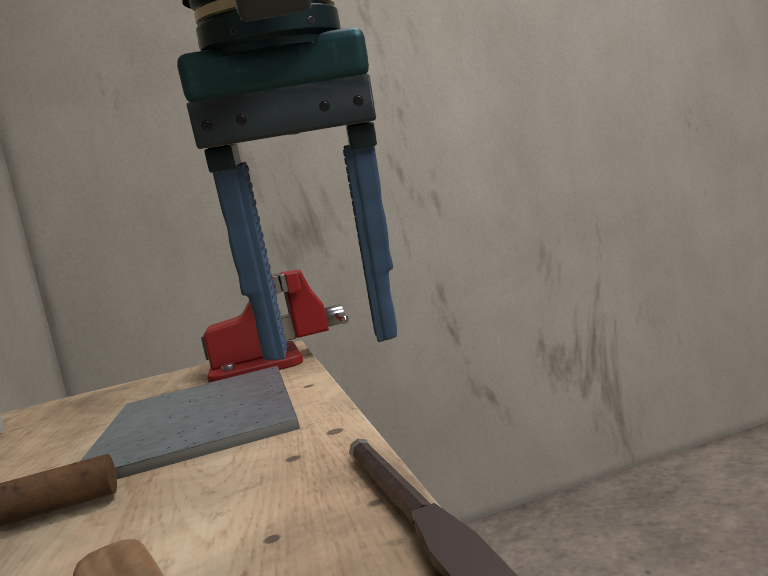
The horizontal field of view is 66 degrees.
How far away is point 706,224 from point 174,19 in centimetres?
202.6

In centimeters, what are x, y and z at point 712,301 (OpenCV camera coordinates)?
(127.7, 5.2, 231.4)

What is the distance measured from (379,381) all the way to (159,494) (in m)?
1.596

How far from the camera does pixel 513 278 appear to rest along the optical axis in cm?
211.2

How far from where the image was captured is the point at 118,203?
1.797 m

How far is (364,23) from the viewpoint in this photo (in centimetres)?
195.3

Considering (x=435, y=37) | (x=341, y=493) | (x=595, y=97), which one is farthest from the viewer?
(x=595, y=97)

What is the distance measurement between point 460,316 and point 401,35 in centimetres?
96.7

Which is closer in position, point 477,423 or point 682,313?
point 477,423

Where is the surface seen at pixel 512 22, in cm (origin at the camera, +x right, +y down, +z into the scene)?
(44.8, -92.6, 207.6)

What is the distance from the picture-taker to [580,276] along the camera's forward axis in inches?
85.59

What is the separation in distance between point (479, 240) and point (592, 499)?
0.988m

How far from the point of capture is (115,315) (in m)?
1.806

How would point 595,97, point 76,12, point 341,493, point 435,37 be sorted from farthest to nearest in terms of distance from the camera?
point 595,97
point 435,37
point 76,12
point 341,493

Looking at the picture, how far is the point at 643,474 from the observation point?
7.159 ft

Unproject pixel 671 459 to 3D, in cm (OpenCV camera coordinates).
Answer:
(108.8, 64.9, 225.2)

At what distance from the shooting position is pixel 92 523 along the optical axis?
0.400 meters

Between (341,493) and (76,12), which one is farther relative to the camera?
(76,12)

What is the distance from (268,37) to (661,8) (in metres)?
2.434

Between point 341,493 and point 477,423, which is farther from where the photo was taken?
point 477,423

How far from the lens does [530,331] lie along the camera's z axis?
7.003 ft

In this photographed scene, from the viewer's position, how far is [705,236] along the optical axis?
7.530 ft

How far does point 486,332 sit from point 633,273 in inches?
24.57
